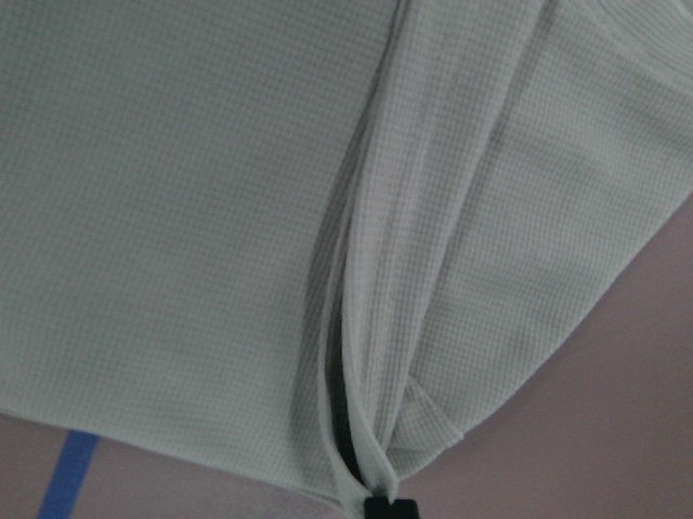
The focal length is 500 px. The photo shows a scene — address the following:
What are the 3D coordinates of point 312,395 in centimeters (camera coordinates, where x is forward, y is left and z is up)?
(16.9, 1.2, -4.7)

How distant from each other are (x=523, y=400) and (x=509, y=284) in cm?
4.8

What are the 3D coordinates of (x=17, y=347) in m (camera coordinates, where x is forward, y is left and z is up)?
(0.148, 0.098, -0.027)

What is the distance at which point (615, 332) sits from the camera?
19.0cm

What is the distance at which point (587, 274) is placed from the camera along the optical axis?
181mm

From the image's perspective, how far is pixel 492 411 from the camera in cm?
17.9

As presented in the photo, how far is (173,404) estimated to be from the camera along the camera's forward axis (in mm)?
157

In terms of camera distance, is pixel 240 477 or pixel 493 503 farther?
pixel 493 503

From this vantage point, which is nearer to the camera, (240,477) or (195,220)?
(195,220)

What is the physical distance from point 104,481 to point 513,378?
0.145 m

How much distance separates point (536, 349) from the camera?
18.0 cm

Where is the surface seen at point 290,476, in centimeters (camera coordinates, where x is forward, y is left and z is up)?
(17.5, 2.0, -7.7)

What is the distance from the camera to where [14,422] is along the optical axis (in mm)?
159

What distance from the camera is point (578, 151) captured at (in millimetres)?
170

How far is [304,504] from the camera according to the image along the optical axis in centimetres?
18.5

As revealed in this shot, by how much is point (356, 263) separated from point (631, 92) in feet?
0.364

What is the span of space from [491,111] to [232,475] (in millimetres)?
151

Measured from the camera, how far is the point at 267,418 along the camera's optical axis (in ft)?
0.546

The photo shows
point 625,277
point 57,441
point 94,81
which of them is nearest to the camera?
point 94,81

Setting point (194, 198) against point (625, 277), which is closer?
point (194, 198)

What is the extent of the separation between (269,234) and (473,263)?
70 millimetres

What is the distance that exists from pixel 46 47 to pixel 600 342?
0.207m

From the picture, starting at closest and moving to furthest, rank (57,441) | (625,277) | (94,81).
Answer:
(94,81), (57,441), (625,277)
